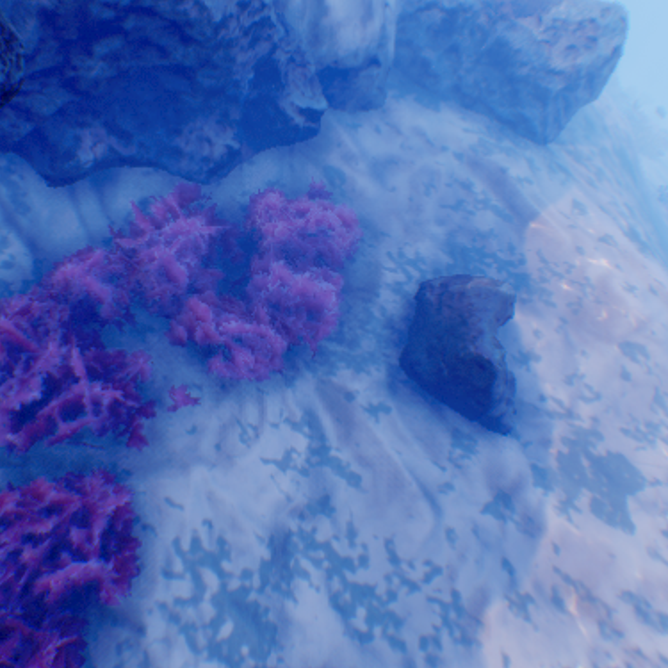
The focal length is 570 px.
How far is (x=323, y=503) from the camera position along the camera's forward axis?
696cm

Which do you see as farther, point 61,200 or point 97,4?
point 61,200

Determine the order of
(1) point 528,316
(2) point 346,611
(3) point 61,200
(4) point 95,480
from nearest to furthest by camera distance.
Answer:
(4) point 95,480 < (2) point 346,611 < (3) point 61,200 < (1) point 528,316

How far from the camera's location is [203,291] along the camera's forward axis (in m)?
7.43

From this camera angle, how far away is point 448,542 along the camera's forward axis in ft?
23.9

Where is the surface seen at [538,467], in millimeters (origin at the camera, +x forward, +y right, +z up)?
(8281, 2662, -1692)

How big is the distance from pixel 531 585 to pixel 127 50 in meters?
8.02

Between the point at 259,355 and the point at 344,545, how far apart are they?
7.73 ft

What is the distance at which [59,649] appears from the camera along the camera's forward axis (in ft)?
15.6

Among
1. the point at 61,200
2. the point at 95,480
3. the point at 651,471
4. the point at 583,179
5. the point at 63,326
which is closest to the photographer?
the point at 95,480

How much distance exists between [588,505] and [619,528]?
41 centimetres

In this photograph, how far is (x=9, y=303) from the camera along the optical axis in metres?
6.06

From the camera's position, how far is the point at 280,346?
25.1 ft

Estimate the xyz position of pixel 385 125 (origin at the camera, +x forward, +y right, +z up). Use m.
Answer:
(10.44, 0.94, 3.96)

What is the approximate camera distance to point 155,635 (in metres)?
5.54

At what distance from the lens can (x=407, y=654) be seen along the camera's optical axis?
662 centimetres

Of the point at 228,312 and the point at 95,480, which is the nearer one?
the point at 95,480

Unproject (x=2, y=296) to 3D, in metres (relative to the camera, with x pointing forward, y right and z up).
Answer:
(6.21, -3.84, 0.44)

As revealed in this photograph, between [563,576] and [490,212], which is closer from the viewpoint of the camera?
[563,576]

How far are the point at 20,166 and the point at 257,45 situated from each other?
147 inches

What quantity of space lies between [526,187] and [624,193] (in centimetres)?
489

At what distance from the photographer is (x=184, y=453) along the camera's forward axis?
21.1 feet

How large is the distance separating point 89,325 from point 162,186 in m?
2.54
